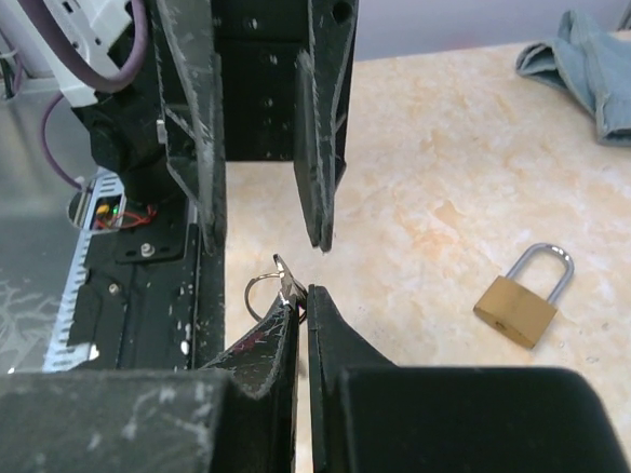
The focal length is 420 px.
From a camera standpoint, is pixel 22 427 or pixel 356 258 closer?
pixel 22 427

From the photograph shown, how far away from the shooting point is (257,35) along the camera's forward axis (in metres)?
0.164

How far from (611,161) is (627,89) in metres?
0.095

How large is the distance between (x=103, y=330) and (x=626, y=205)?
1.792 ft

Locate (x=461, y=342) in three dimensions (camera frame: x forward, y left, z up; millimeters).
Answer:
(367, -128, -93)

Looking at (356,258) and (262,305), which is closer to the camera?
(262,305)

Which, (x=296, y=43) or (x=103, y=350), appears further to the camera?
(x=103, y=350)

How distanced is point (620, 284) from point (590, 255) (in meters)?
0.037

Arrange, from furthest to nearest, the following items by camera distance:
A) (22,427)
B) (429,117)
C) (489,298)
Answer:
(429,117)
(489,298)
(22,427)

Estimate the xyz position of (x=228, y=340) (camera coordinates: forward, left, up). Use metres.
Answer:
(0.382, 0.078, -0.094)

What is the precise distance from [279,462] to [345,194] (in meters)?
0.431

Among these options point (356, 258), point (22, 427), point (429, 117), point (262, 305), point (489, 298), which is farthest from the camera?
point (429, 117)

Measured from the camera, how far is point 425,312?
386 mm

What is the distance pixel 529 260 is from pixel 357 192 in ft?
0.633

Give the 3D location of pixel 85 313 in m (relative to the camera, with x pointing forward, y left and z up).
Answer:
(0.398, 0.217, -0.073)

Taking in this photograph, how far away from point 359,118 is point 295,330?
0.504m

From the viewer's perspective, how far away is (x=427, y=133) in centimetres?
54.0

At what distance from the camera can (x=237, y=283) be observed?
41.8cm

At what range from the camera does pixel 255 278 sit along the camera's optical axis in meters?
0.413

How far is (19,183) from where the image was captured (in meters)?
0.521

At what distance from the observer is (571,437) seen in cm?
3.1

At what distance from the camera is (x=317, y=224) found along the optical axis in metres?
0.122

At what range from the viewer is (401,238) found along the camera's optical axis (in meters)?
0.440
